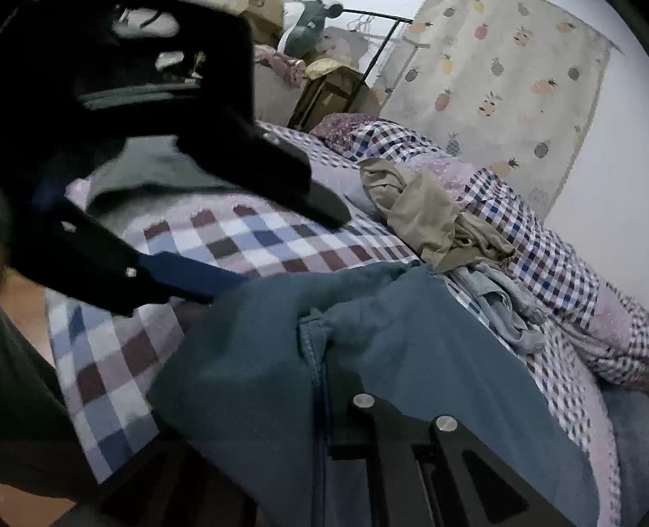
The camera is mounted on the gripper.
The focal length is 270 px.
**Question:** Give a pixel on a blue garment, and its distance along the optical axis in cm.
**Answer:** (404, 348), 18.5cm

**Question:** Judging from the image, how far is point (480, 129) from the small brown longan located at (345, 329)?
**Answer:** No small brown longan in view.

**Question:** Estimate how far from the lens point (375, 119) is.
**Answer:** About 101.0cm.

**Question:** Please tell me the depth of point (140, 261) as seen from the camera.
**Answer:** About 9.9cm.

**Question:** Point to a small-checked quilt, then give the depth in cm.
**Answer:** (536, 247), 67.2cm

